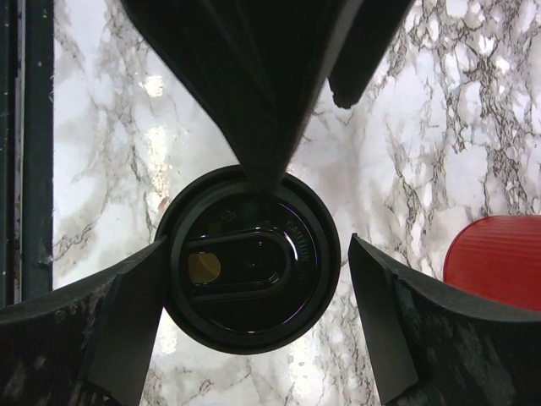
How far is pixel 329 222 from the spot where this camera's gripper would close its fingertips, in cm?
3.4

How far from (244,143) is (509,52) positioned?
32.1 centimetres

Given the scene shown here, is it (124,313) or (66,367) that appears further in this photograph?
(124,313)

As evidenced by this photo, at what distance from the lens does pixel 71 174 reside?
27.6 centimetres

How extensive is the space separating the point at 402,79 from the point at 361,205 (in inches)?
4.74

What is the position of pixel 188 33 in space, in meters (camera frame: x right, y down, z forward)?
(-0.024, -0.048, 0.093)

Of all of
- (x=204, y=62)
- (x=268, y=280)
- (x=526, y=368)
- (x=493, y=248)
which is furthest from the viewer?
(x=493, y=248)

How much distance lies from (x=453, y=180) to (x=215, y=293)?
0.816 feet

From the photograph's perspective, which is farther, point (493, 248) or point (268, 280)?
point (493, 248)

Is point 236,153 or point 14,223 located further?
point 14,223

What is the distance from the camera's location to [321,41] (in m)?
0.08

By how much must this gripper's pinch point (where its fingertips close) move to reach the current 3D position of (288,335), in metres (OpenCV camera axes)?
(0.013, 0.039, 0.000)

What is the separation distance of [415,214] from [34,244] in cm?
32.7

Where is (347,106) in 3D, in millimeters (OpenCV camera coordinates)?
(43, -56, 191)

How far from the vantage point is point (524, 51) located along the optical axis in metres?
0.30

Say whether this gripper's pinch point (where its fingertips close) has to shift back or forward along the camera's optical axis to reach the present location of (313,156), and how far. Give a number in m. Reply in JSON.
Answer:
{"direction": "forward", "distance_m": 0.140}

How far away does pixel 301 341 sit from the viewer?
280 millimetres

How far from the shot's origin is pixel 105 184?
277 millimetres

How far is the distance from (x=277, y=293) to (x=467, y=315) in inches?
3.57

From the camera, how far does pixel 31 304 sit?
0.08 meters

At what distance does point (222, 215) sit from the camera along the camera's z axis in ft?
0.47

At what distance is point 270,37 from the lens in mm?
83

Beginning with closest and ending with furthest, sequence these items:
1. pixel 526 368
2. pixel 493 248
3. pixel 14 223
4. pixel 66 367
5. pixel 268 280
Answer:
pixel 526 368 → pixel 66 367 → pixel 268 280 → pixel 493 248 → pixel 14 223

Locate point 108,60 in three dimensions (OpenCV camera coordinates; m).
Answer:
(-0.141, -0.124, 0.283)

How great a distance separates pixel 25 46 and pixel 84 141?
0.10 metres

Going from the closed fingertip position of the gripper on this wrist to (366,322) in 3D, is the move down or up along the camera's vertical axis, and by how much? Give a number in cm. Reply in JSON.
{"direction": "down", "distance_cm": 2.5}

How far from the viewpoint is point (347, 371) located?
0.922 feet
